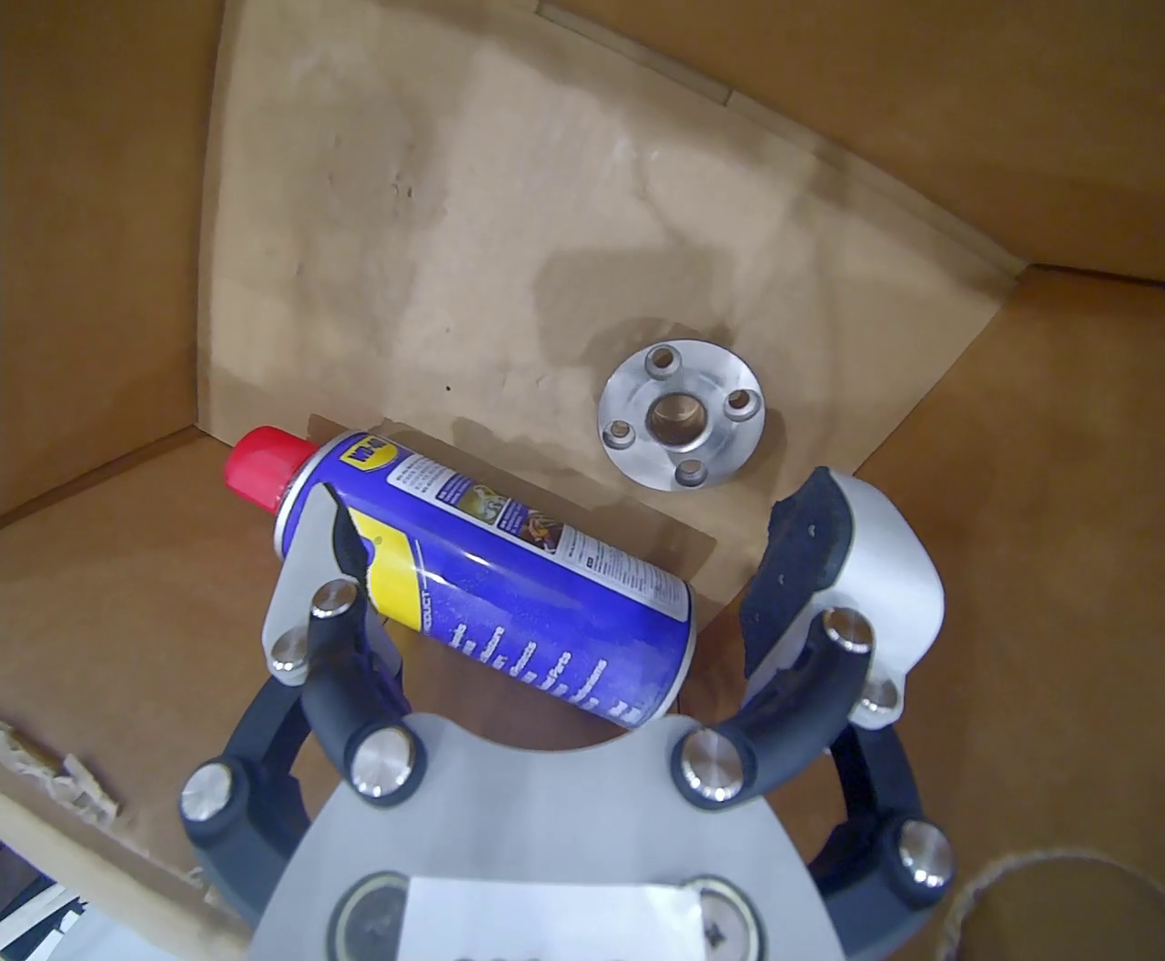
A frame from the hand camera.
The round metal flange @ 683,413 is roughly 2 in across.
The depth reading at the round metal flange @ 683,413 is 6 in.
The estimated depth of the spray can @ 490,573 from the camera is 6 in.
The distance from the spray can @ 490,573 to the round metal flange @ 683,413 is 3 in.
